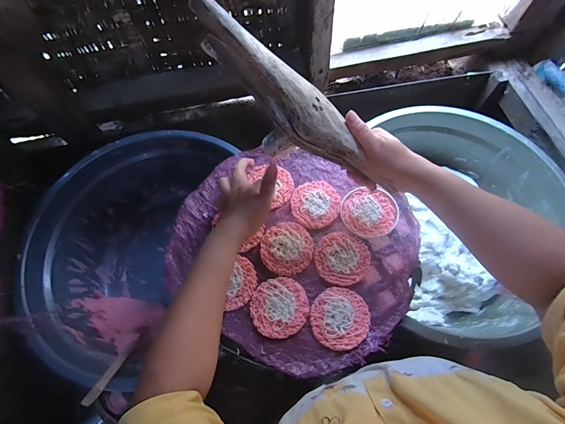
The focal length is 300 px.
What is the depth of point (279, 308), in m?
0.411
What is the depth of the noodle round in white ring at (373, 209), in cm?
46.9
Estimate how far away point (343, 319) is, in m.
0.404
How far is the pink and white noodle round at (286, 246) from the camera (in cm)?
45.1
